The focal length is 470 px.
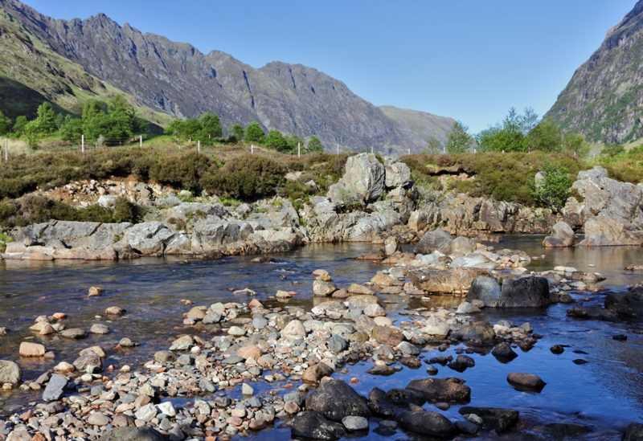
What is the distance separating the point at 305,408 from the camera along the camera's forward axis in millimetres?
8812

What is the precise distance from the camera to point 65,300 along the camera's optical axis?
57.2ft

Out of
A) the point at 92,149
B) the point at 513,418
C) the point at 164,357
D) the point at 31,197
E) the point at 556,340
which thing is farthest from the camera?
the point at 92,149

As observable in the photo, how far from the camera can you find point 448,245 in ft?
95.5

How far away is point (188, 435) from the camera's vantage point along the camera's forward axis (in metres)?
7.75

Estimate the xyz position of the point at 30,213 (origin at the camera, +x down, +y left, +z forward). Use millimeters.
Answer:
(-491, 19761, 31828)

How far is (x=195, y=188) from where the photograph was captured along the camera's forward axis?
4275cm

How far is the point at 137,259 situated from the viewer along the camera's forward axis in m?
28.8

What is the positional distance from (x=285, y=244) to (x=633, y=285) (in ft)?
68.3

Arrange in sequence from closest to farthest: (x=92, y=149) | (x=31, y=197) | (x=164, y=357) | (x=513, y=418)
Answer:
(x=513, y=418), (x=164, y=357), (x=31, y=197), (x=92, y=149)

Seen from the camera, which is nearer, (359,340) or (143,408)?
(143,408)

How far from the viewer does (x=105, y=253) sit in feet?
92.8

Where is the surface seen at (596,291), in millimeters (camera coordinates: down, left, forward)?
(2861, -11008, 18766)

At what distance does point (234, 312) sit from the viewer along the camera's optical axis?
15.5 meters

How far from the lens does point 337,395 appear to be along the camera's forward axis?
8656 millimetres

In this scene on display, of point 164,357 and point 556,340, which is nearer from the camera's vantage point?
point 164,357

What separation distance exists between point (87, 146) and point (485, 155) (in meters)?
46.9

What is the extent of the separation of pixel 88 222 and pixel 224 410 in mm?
26813

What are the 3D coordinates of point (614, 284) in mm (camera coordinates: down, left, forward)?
(2762, -12583, 20156)

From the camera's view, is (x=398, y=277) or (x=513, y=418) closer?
(x=513, y=418)

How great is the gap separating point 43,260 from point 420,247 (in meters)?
22.6

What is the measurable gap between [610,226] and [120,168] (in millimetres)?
39931

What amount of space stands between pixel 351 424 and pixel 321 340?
14.4 ft
